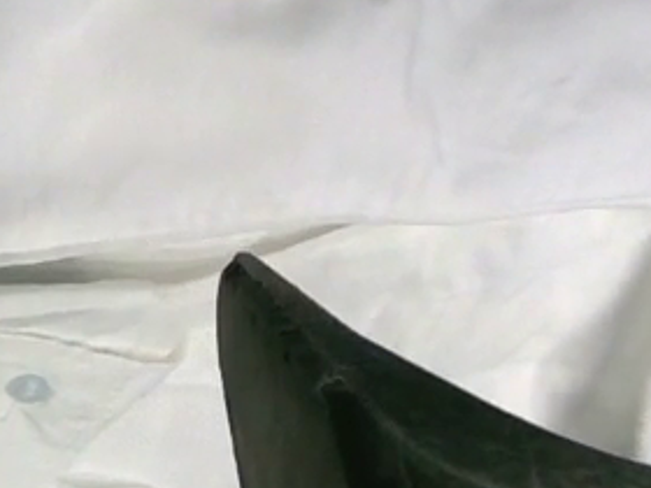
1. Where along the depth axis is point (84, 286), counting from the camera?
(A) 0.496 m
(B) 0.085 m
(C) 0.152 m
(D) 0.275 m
D
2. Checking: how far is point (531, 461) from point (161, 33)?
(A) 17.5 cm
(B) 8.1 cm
A
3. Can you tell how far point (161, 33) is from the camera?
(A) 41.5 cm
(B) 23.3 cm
B
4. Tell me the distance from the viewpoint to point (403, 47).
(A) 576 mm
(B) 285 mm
B
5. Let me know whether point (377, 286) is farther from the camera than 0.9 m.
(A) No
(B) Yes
A
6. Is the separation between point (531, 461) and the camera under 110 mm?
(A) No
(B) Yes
B
